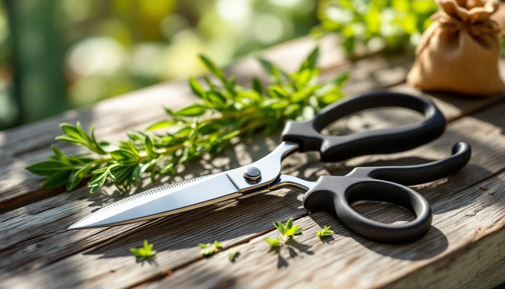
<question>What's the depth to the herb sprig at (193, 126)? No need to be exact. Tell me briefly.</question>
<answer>It's roughly 40 centimeters from the lens.</answer>
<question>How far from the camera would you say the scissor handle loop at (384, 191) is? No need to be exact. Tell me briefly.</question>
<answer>Looks like 35 centimeters.</answer>
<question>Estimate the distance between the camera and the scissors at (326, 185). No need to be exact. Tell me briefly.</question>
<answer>Estimated at 35 centimeters.</answer>
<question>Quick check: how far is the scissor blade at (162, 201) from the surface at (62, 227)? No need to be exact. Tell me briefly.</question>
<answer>Close to 5 centimeters.</answer>
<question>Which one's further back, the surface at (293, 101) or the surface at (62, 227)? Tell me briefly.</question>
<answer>The surface at (293, 101) is more distant.</answer>
